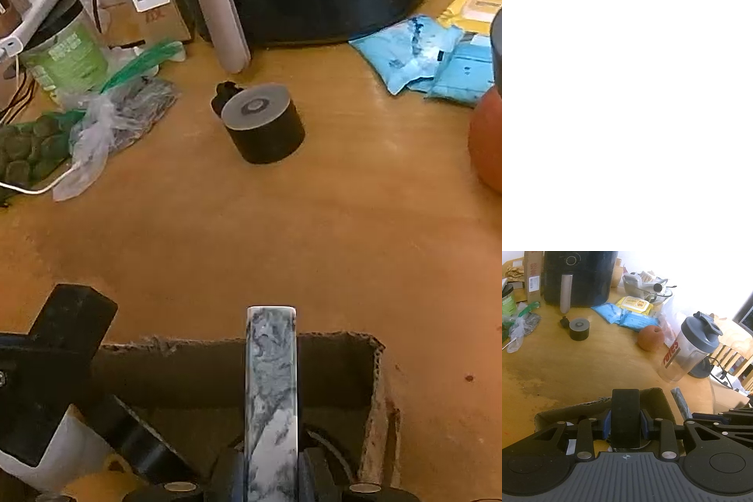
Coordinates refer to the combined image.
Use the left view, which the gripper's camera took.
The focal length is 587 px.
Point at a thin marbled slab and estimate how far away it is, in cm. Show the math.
Location: (272, 453)
Edge pixels: (245, 464), (298, 464)
Apparent size = 298 − 245 = 53 px
True size ≈ 1.2 cm
Depth = focal length × true size / apparent size = 587 × 1.2 / 53 = 13.3 cm
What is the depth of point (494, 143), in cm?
32.2
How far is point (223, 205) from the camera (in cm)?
44.2
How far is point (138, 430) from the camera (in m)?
0.271
